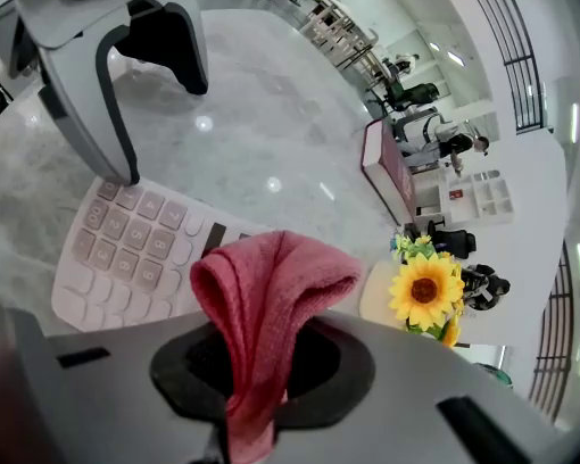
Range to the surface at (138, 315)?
around 8.0 cm

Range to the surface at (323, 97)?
around 26.4 cm

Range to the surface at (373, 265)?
around 31.6 cm

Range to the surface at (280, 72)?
around 20.2 cm

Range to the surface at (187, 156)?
around 12.4 cm

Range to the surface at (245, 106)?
around 16.2 cm

